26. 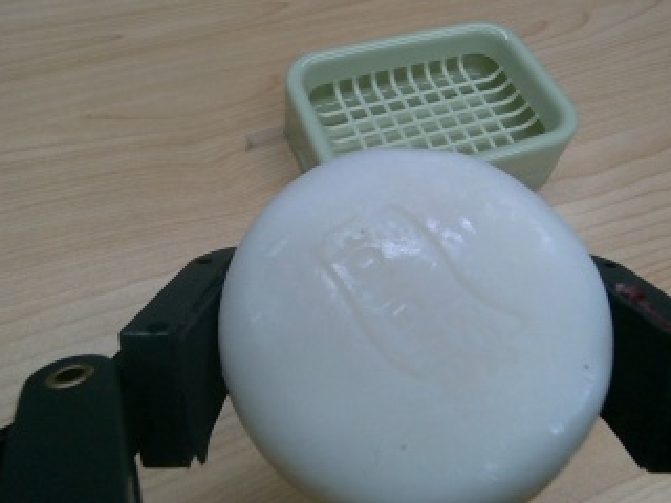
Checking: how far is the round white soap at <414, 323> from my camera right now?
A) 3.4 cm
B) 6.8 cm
B

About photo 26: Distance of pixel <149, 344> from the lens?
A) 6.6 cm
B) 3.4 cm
A

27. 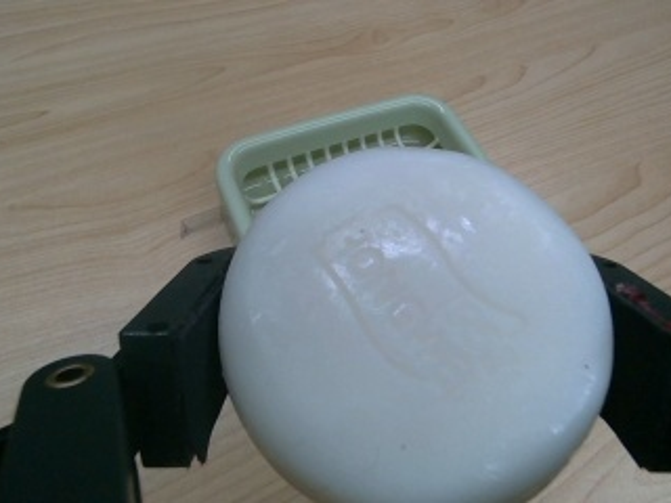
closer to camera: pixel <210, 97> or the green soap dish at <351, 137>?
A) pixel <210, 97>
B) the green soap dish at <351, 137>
B

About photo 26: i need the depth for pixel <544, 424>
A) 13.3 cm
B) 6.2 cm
B

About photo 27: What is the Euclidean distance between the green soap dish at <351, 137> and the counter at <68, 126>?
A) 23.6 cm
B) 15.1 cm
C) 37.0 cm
B

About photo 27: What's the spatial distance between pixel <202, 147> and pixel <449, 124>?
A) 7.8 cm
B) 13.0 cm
B

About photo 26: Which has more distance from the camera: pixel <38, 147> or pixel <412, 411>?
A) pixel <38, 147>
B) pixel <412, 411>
A

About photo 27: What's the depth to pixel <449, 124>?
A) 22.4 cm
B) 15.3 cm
A

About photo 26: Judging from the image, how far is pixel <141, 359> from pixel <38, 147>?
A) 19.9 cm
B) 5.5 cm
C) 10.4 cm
A

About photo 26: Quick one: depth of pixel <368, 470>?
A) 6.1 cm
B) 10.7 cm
A

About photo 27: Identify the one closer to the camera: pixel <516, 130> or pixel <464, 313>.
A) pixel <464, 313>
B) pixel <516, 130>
A

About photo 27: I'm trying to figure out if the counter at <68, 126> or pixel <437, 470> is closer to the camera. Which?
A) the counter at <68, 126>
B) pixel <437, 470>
B

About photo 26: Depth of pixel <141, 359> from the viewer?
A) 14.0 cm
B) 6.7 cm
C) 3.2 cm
B

